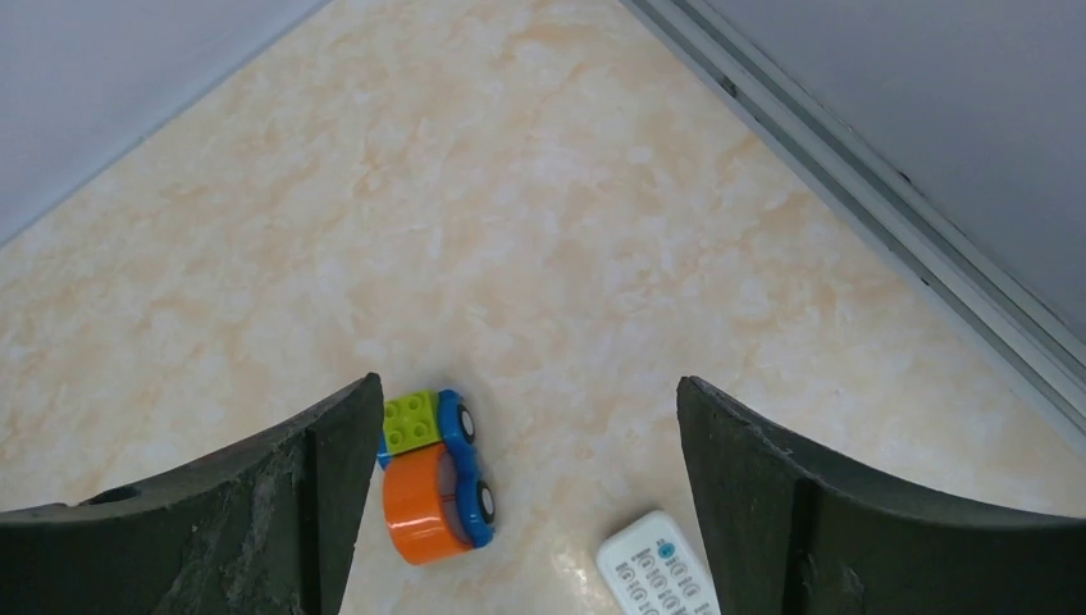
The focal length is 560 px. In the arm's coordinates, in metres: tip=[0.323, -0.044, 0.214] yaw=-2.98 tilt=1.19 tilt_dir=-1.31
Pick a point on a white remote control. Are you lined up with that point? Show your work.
White remote control: at (646, 560)
Where the gripper would land if it went straight down: (611, 442)
Error right in the picture ≈ 0.018 m
Error up in the picture ≈ -0.064 m
Picture right, in the arm's axes = (cos(yaw), sin(yaw)) = (cos(-2.98), sin(-2.98)) = (-0.987, -0.161)
Picture up, in the arm's axes = (-sin(yaw), cos(yaw)) = (0.161, -0.987)
Move = error right × picture right + error up × picture up = 0.018 × (-0.987, -0.161) + (-0.064) × (0.161, -0.987) = (-0.028, 0.060) m
Target = tip + move = (0.323, -0.044) + (-0.028, 0.060) = (0.295, 0.016) m
Length of the move = √((-0.028)² + 0.060²) = 0.066 m
Lined up (within 0.02 m)? 0.066 ≥ 0.02, so no
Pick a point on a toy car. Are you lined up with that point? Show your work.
Toy car: at (439, 499)
Where the gripper would land if it went straight down: (611, 442)
Error right in the picture ≈ -0.087 m
Error up in the picture ≈ -0.032 m
Picture right, in the arm's axes = (cos(yaw), sin(yaw)) = (cos(-2.98), sin(-2.98)) = (-0.987, -0.161)
Picture up, in the arm's axes = (-sin(yaw), cos(yaw)) = (0.161, -0.987)
Move = error right × picture right + error up × picture up = -0.087 × (-0.987, -0.161) + (-0.032) × (0.161, -0.987) = (0.081, 0.046) m
Target = tip + move = (0.323, -0.044) + (0.081, 0.046) = (0.404, 0.002) m
Length of the move = √(0.081² + 0.046²) = 0.093 m
Lined up (within 0.02 m)? 0.093 ≥ 0.02, so no
